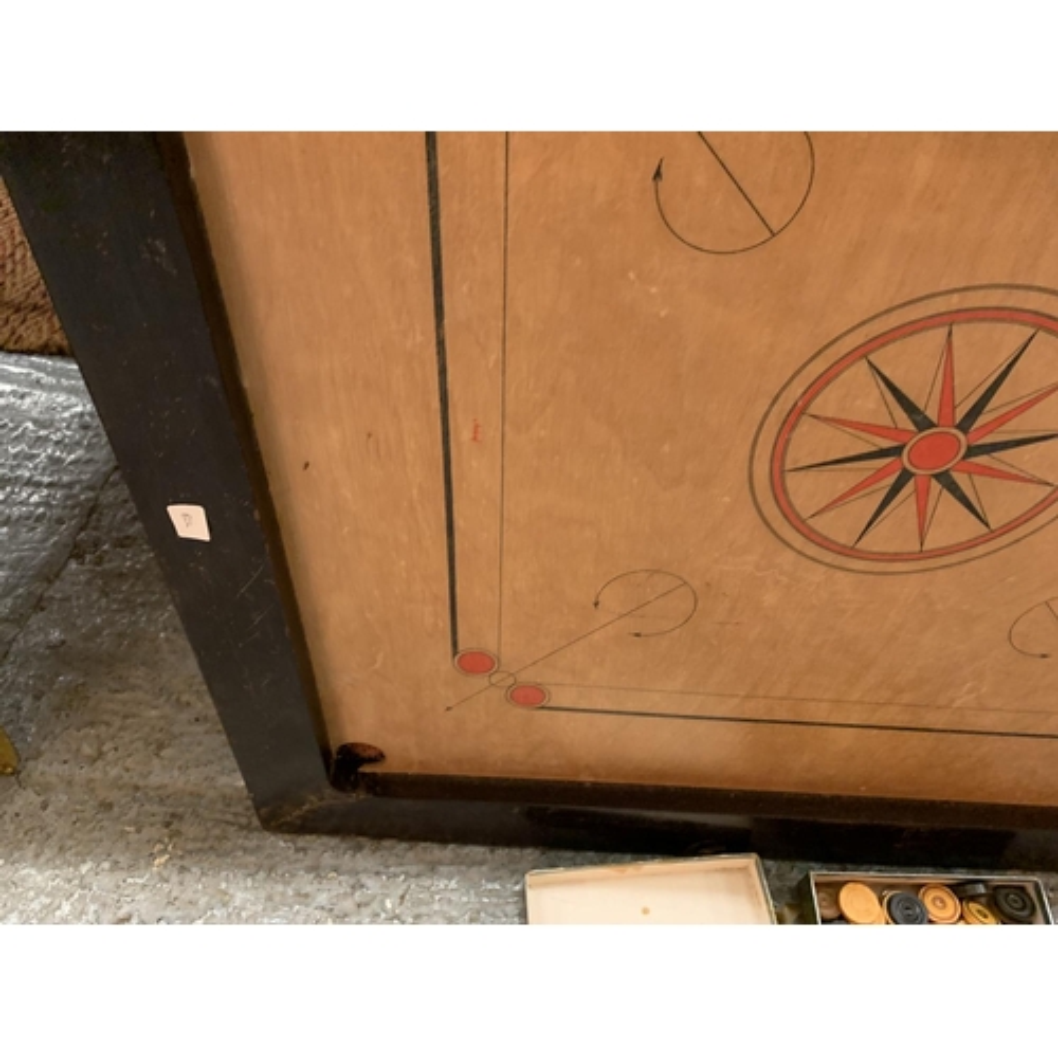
Camera distance of the box lid seen at [652, 894]? Report lengths in cm. No need to be exact.
Answer: 89 centimeters.
What's the physical length of the box lid seen at [652, 894]? Report lengths in cm. No need to be exact.
Answer: 15 centimeters.
